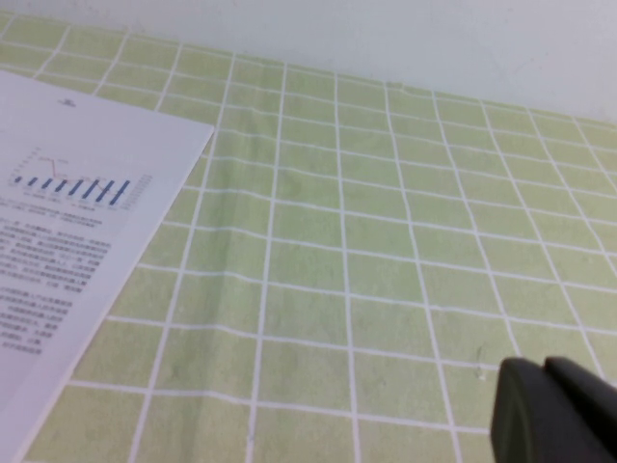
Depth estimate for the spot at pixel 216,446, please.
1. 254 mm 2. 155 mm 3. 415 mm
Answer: 1.
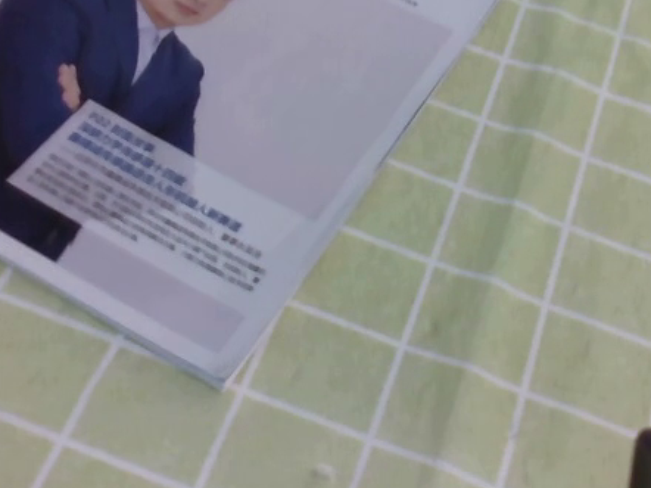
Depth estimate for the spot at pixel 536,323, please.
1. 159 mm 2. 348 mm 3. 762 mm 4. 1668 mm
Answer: 2.
